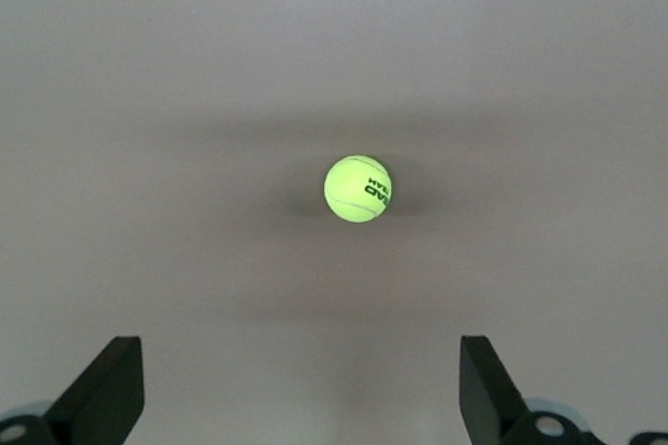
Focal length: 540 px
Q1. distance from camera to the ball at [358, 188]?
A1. Somewhere near 47.5 centimetres.

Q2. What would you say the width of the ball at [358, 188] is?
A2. That'd be about 6.3 centimetres.

